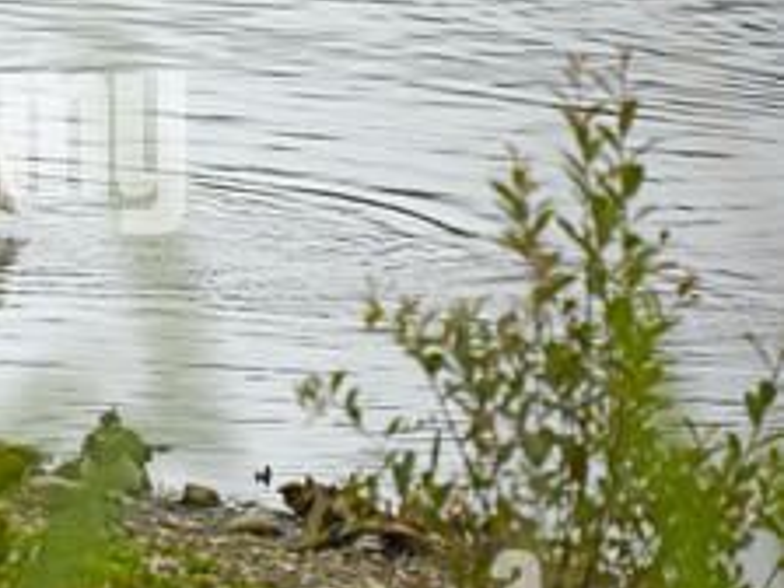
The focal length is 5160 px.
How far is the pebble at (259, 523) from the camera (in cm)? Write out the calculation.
Endpoints: (229, 521), (285, 528)
Physical size ~ 17.2 cm
Size in pixels = sqrt((285 - 229)**2 + (528 - 521)**2) = 56 px
Depth = focal length * physical size / size in pixels = 5160 * 17.2 / 56 = 1584.9 cm
